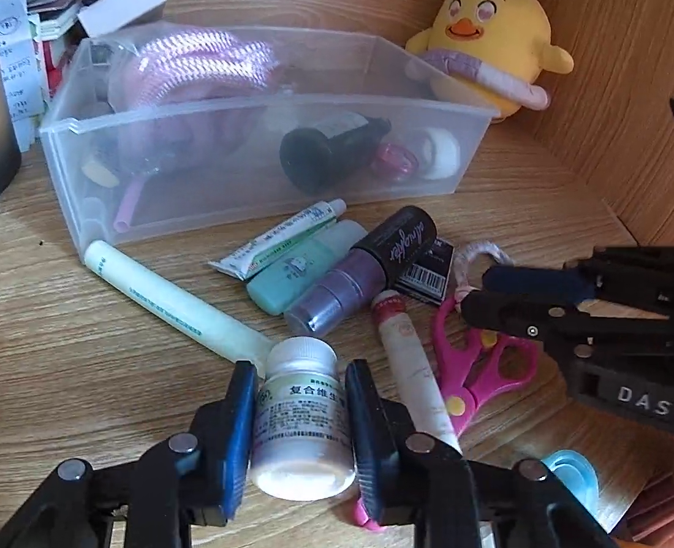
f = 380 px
How far is the spot at column 479, row 198 located from the spot at column 294, row 411 (metres)?
Answer:
approx 0.239 m
Tell which is farther away: the spot at column 268, row 233 or the spot at column 479, row 198.
Answer:
The spot at column 479, row 198 is further.
How far away does the spot at column 285, row 241 sit from the point where this was shot (metres)?
Answer:
Roughly 0.181 m.
checking depth order, the spot at column 10, row 156 or the spot at column 238, row 419 nearer the camera?
Answer:
It looks like the spot at column 238, row 419 is nearer.
Along the viewing direction, how far away is the spot at column 356, row 453 (metres)?
Answer:
0.086 m, roughly.
distance camera the spot at column 294, row 411
Use metres.
Answer:
The depth is 0.093 m.
